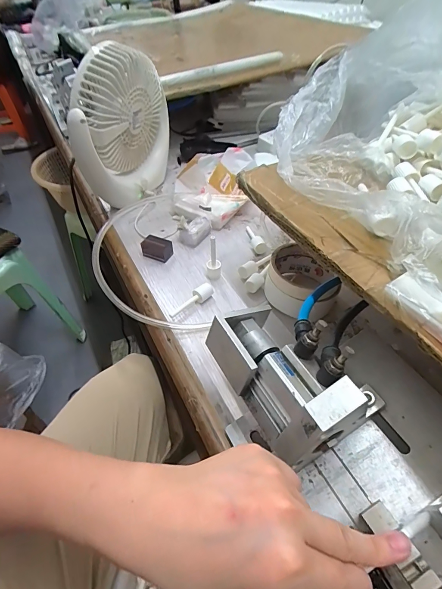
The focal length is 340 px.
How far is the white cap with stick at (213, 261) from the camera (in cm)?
43.2
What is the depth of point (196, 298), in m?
0.407
